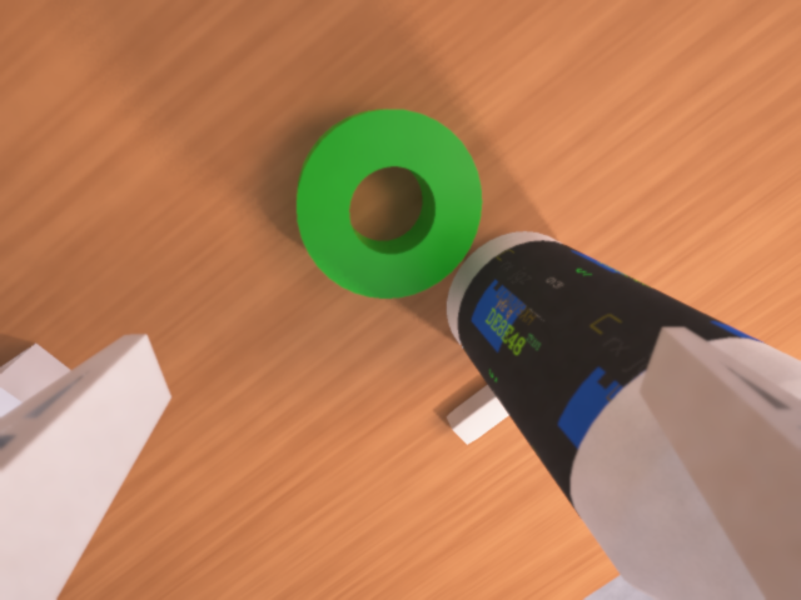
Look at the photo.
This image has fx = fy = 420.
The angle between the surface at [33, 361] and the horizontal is 90°.
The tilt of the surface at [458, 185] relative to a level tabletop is 0°.
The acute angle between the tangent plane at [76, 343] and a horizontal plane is 0°.
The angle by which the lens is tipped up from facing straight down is 27°.
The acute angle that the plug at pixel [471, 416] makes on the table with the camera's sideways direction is 37°.
